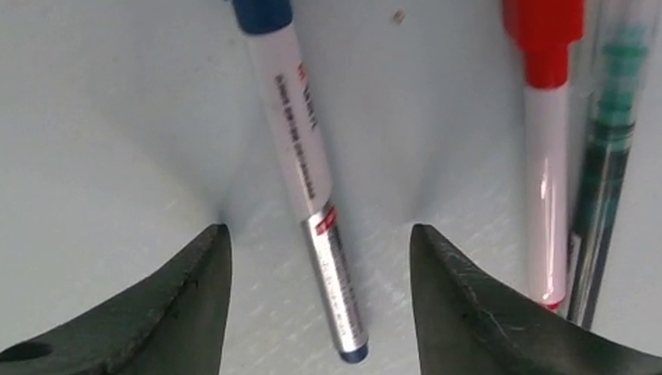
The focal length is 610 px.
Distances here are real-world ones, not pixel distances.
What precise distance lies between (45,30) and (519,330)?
10.4cm

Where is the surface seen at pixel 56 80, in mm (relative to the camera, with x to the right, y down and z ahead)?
(-58, -23, 126)

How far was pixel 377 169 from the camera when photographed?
146mm

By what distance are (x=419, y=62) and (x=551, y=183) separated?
4.5 centimetres

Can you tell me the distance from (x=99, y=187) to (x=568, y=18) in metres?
0.109

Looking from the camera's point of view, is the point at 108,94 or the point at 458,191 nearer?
the point at 108,94

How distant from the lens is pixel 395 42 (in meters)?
0.128

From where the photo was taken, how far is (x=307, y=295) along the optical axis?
0.552 feet

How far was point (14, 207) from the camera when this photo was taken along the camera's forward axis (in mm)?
143

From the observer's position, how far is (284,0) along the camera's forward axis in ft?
0.374

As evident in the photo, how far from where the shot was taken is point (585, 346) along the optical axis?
0.077 m

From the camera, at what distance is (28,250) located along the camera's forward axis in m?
0.151

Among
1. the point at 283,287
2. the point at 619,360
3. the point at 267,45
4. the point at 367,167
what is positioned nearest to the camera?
the point at 619,360

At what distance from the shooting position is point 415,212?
155 mm

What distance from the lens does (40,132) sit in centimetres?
13.3

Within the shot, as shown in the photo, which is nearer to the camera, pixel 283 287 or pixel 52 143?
pixel 52 143

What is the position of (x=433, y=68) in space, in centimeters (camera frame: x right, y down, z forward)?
(2.2, -2.6, 13.2)

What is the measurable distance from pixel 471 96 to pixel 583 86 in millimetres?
26

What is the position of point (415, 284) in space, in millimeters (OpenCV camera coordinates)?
(19, 21, 135)

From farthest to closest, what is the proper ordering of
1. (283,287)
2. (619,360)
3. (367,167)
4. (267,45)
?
(283,287), (367,167), (267,45), (619,360)

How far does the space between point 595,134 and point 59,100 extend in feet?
0.393

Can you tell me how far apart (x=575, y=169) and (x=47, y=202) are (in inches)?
5.05

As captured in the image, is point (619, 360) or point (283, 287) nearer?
point (619, 360)
